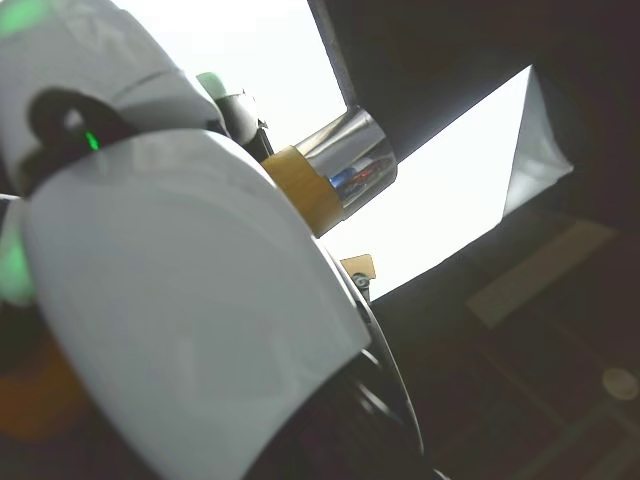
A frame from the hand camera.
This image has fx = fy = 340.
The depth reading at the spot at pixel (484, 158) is 54.5 cm.
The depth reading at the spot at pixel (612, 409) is 163.1 cm.
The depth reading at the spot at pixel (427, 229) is 60.4 cm.
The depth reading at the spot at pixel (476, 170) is 55.6 cm.
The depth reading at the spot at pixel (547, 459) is 160.6 cm.
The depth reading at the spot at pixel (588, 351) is 174.5 cm.
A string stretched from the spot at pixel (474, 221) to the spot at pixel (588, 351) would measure 164.9 cm.
